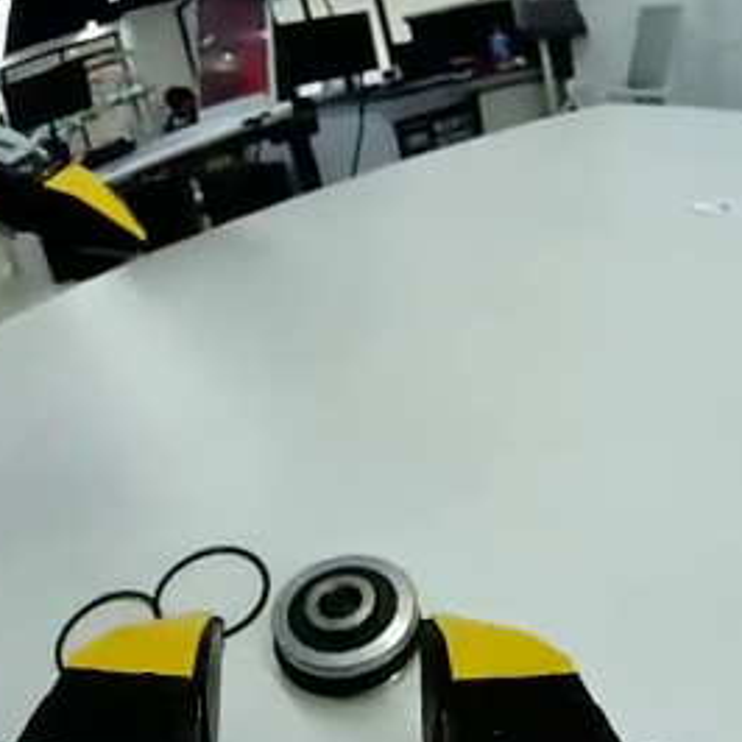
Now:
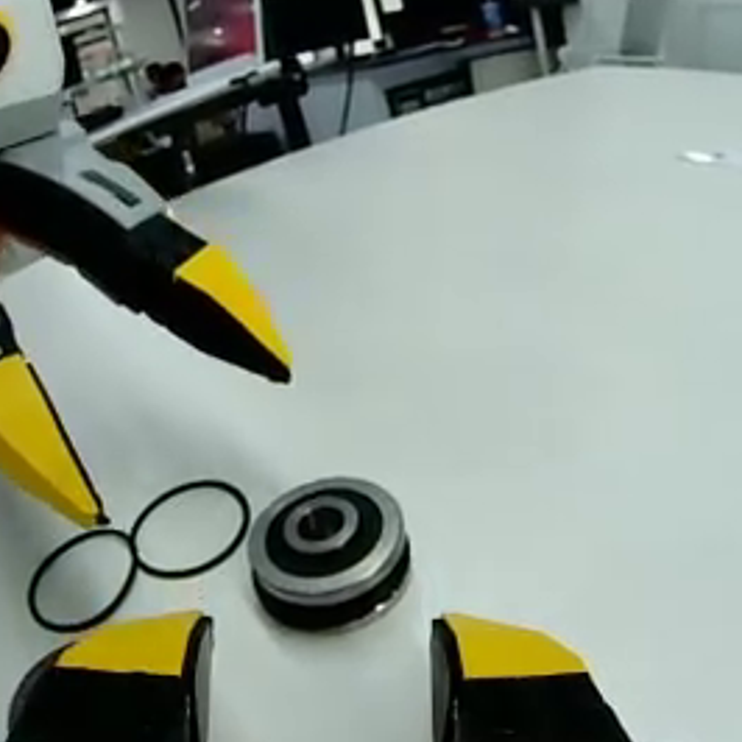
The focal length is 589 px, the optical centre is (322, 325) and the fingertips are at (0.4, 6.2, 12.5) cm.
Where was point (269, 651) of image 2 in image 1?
[290, 717]
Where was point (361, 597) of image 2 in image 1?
[377, 670]
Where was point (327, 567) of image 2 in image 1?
[346, 643]
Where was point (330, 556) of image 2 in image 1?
[348, 633]
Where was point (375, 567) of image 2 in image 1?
[390, 644]
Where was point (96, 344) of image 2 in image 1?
[113, 393]
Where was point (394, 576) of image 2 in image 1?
[407, 650]
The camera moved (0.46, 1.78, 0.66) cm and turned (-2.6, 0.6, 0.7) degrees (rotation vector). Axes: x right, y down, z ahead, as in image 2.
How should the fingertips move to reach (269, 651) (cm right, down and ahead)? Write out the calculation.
Same point in image 1: (290, 717)
Lens distortion: too large to triangulate
Depth ≈ 13.8 cm
Right of the camera ≈ -1.4 cm
Down from the camera ≈ 8.6 cm
Offset = (right, down, depth) − fingertips = (-1.4, 8.6, 13.8) − (0.4, 6.2, 12.5) = (-1.8, 2.4, 1.3) cm
Is that point where the fingertips would close? no
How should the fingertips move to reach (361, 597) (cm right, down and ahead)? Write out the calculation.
Same point in image 1: (377, 670)
Lens distortion: too large to triangulate
Depth ≈ 13.6 cm
Right of the camera ≈ 1.0 cm
Down from the camera ≈ 6.8 cm
Offset = (right, down, depth) − fingertips = (1.0, 6.8, 13.6) − (0.4, 6.2, 12.5) = (0.6, 0.6, 1.1) cm
Is that point where the fingertips would close? maybe
